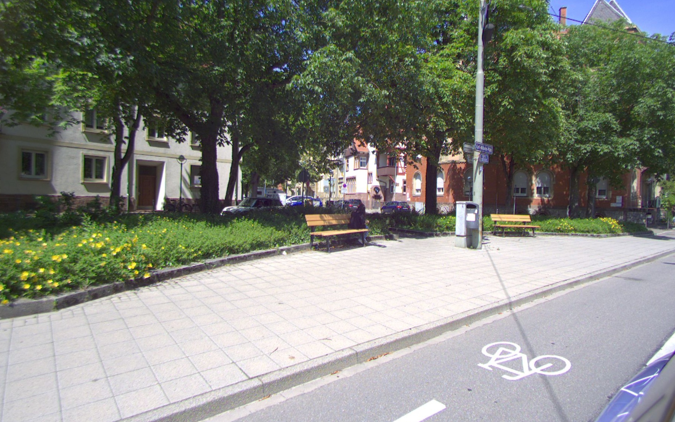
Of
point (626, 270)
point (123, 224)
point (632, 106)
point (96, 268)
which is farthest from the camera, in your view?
point (632, 106)

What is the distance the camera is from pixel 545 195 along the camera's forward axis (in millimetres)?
35364

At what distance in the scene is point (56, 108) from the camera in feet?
56.5

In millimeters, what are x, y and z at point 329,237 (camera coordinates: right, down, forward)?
(-202, 683, 9875)

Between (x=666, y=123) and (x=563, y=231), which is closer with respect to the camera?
(x=563, y=231)

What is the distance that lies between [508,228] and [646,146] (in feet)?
28.2

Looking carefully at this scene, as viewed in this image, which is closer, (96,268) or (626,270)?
(96,268)

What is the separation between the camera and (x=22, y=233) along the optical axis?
5.57 m

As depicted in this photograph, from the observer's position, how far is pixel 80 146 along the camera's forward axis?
2229 cm

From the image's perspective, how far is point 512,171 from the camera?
32.7 meters

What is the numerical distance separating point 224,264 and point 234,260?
287 millimetres

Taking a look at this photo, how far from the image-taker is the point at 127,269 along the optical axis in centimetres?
516

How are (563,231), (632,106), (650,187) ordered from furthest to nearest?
(650,187) > (632,106) > (563,231)

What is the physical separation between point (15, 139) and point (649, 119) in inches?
1383

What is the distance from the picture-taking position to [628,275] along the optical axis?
8.32 meters

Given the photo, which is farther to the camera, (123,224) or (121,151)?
(121,151)

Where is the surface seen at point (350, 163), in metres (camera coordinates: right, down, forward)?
(2.29, -7.78, 64.08)

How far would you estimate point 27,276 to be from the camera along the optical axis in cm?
410

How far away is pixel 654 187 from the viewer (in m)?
40.1

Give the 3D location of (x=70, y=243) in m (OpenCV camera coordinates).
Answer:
(-3.51, 0.40, 4.87)

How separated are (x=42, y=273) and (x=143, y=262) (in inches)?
58.2

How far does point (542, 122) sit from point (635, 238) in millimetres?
6322

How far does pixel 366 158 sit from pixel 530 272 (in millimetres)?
54066
